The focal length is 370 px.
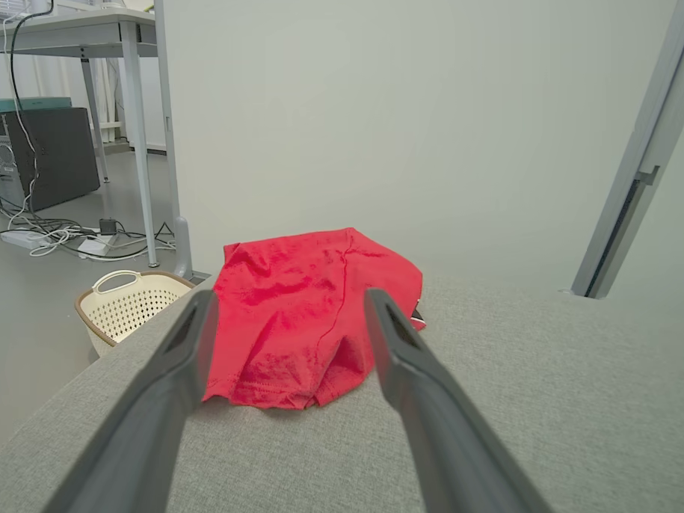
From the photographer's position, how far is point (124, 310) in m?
0.852

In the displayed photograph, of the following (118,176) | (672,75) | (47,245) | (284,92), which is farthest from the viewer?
(118,176)

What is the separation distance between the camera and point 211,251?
3.352 ft

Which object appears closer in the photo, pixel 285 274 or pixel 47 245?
pixel 285 274

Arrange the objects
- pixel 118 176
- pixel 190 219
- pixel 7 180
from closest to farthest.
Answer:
pixel 190 219 → pixel 7 180 → pixel 118 176

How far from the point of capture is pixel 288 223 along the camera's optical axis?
920mm

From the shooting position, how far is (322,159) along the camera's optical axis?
838 mm

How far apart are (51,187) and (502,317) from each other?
6.895 ft

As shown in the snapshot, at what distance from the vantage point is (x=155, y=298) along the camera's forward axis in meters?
0.896

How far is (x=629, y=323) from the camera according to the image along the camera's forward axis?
0.418 metres

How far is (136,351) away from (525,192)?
730 mm

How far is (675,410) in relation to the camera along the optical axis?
0.288m

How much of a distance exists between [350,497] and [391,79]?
2.387 ft

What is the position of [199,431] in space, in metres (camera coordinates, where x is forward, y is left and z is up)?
(0.236, 0.097, -0.119)

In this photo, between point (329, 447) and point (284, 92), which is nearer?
point (329, 447)

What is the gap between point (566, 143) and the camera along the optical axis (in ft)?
2.328

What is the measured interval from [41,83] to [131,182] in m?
1.045

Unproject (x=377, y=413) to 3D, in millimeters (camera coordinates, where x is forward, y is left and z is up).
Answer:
(261, -26, -112)

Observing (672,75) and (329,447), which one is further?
(672,75)

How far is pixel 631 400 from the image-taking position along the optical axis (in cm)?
29.4

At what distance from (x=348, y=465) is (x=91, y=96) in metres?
2.571

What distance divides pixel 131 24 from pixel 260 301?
3.480 ft

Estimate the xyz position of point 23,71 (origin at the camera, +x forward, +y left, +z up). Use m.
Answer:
(2.199, 2.091, 1.235)
